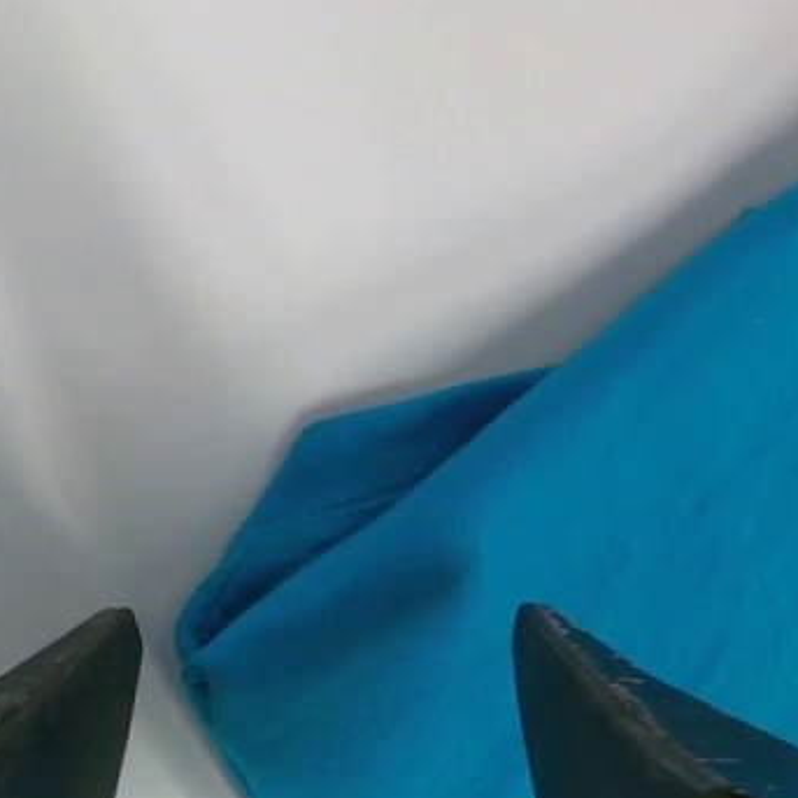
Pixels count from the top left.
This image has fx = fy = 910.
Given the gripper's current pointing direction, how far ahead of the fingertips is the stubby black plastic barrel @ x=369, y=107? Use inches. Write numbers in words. not found
gripper pushed 0.9 inches where it points... still short of the bright blue t-shirt @ x=694, y=540? (yes/no) yes
